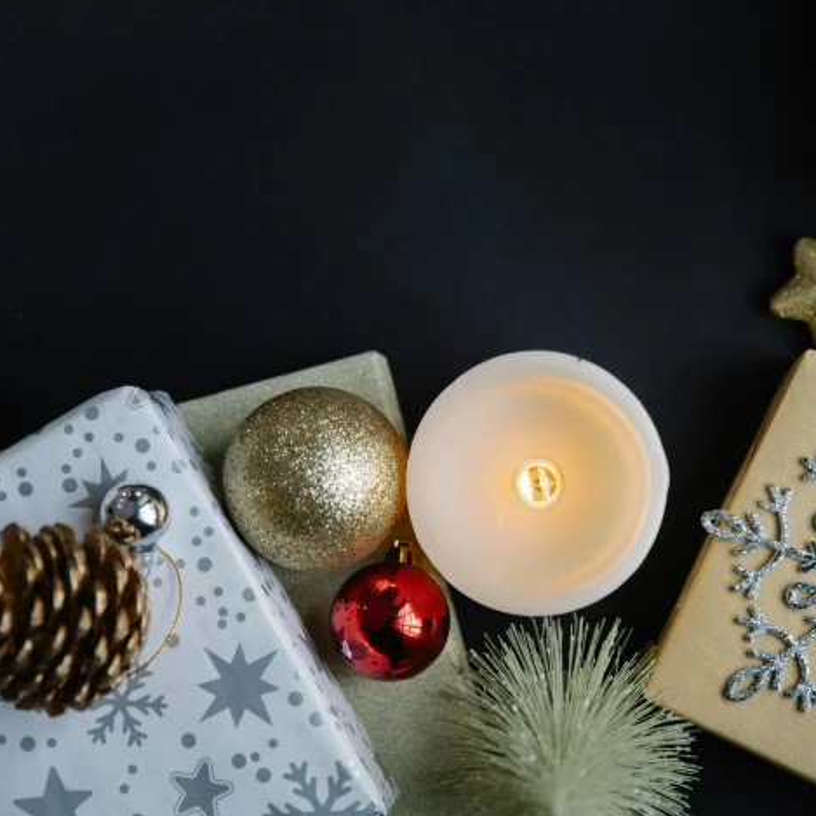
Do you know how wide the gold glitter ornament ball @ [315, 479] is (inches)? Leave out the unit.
2.2
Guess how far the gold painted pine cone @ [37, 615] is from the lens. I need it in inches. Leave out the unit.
15.1
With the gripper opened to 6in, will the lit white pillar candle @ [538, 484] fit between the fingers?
Yes.
